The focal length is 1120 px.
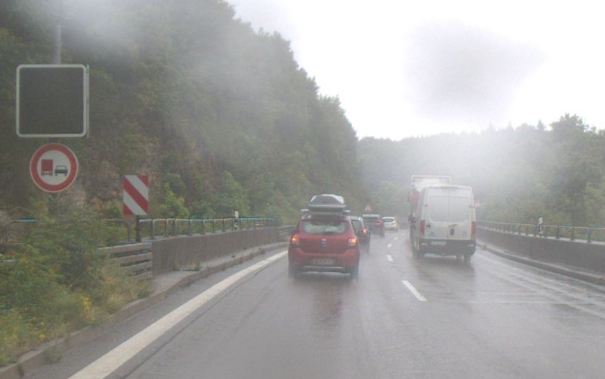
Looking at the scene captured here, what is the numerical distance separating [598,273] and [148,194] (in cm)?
874

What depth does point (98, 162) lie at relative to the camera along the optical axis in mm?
17921

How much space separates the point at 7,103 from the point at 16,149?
0.70 metres

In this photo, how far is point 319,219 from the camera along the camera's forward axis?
2619 centimetres

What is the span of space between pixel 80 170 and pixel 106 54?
70.7 inches

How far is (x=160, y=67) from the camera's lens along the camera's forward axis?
1795 centimetres

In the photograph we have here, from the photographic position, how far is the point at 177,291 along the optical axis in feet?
59.0

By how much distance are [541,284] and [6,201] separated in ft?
85.7

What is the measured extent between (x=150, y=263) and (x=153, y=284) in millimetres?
386

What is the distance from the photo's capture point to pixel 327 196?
1025 inches

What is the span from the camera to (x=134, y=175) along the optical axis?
22095mm

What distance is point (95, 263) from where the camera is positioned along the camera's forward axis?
1784 cm

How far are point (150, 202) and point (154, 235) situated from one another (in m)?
4.25

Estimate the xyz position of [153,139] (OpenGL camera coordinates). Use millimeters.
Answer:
(-2379, 761, -18014)

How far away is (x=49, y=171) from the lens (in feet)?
58.4

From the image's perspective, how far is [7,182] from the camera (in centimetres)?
1769

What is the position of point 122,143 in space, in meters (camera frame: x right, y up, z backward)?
(-2.86, 0.70, -17.93)

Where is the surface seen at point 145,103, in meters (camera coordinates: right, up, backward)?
(-2.49, 1.30, -17.91)
